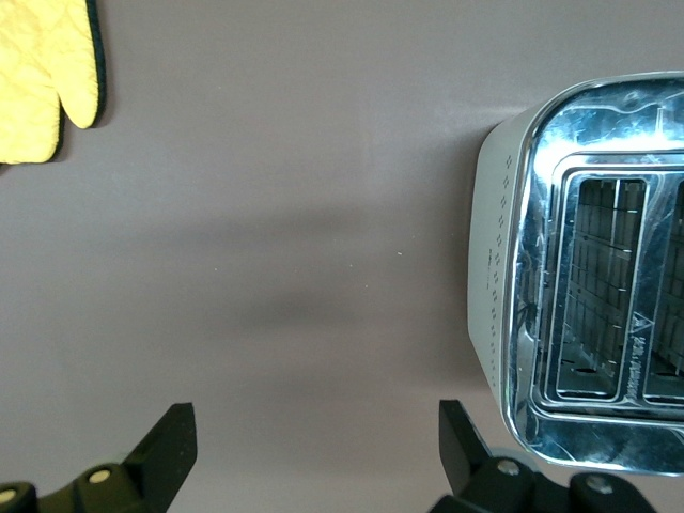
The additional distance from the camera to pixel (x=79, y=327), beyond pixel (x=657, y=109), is 287 mm.
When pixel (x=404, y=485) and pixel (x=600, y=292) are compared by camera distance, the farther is pixel (x=404, y=485).
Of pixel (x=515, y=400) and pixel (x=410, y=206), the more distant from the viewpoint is pixel (x=410, y=206).
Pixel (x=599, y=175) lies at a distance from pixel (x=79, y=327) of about 567 mm.
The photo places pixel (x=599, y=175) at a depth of 235 mm.
